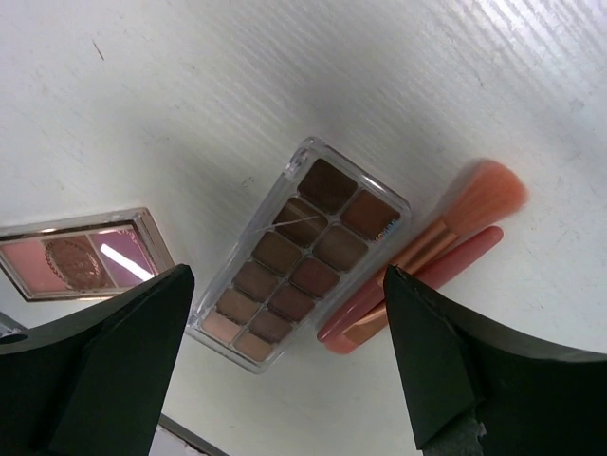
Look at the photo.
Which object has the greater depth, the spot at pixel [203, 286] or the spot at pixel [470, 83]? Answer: the spot at pixel [203, 286]
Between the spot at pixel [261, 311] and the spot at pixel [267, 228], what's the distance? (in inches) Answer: 2.0 inches
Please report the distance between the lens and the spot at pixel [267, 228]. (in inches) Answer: 6.5 inches
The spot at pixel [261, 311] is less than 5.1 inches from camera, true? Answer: no
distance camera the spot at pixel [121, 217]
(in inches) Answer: 7.0 inches
